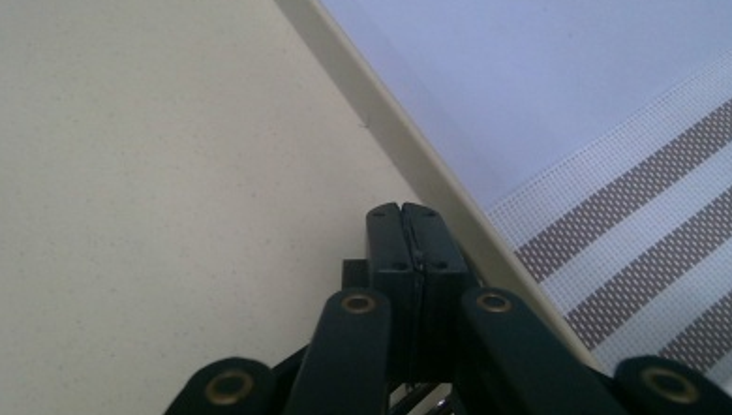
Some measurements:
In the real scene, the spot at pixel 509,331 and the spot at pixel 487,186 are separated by 0.078 metres, point to point.
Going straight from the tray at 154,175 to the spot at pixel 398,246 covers 0.085 metres.
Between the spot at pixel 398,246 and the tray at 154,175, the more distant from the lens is the tray at 154,175.
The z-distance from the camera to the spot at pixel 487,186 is 0.134 metres.
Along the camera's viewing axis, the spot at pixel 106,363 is 0.106 metres out.
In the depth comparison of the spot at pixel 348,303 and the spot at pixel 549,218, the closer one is the spot at pixel 348,303.
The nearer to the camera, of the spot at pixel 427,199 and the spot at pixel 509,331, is the spot at pixel 509,331.
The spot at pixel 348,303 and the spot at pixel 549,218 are 0.087 metres apart.
